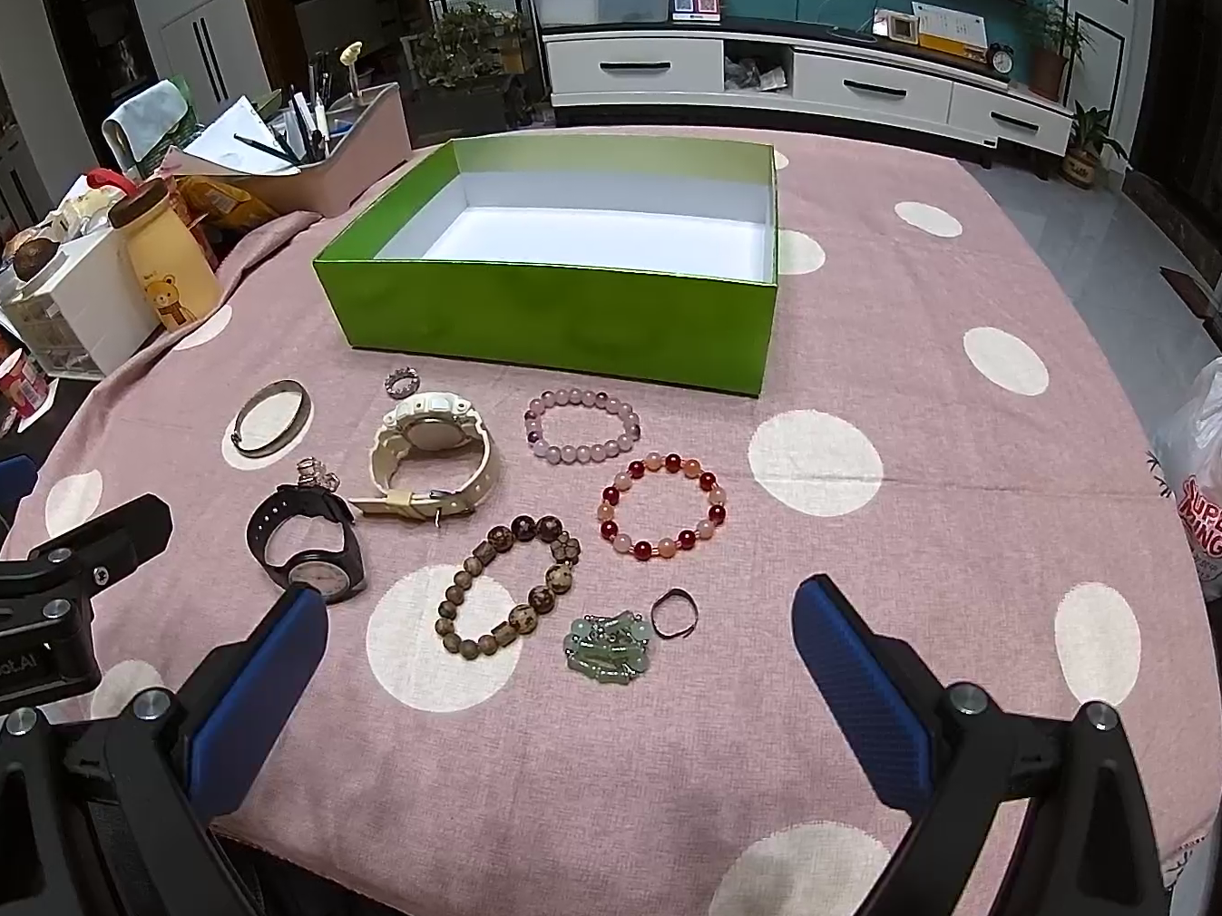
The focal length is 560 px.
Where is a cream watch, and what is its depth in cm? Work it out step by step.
Position in the image: (432, 422)
Edges: (410, 519), (461, 396)
Apparent size = sqrt((461 - 410)^2 + (519 - 396)^2) = 133 px
Real size ≈ 6.5 cm
Depth = focal length * real size / apparent size = 560 * 6.5 / 133 = 27.4 cm
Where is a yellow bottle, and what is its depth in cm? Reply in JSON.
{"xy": [180, 287], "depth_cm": 41.4}
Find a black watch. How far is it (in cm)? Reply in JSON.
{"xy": [336, 573], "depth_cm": 25.4}
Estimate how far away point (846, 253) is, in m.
0.388
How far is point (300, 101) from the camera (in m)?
0.499
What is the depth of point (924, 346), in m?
0.311
